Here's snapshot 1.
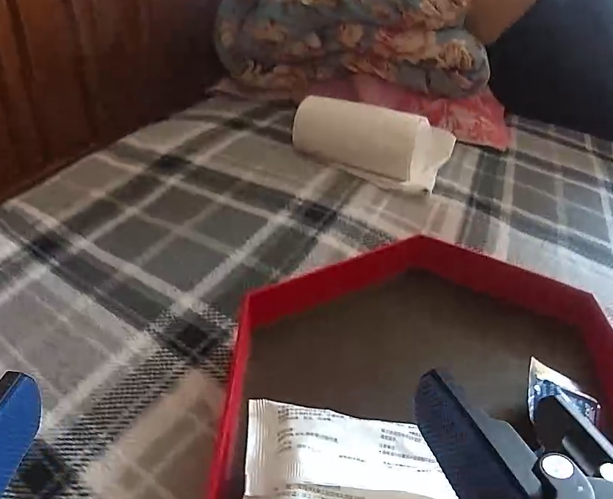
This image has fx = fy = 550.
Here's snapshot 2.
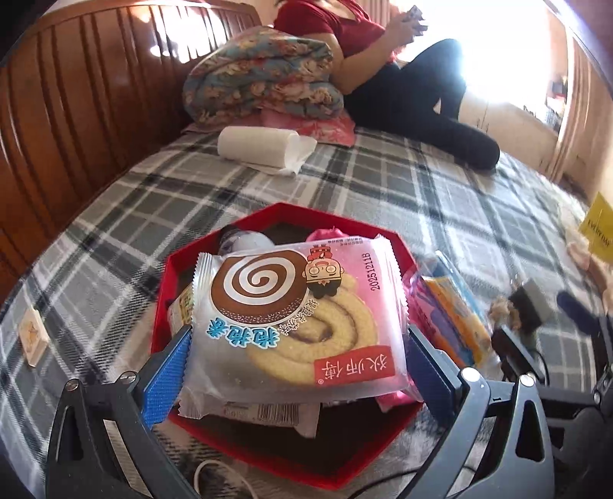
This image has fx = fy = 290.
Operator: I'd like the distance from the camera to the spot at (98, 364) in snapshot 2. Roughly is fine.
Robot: ~24 centimeters
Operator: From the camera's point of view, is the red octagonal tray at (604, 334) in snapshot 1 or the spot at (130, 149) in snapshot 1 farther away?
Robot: The spot at (130, 149) in snapshot 1
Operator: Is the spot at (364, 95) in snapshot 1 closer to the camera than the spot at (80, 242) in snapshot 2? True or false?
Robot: False
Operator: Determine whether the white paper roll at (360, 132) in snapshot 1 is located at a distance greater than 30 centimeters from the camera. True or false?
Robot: True
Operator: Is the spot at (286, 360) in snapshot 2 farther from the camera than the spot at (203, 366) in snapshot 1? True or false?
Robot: False
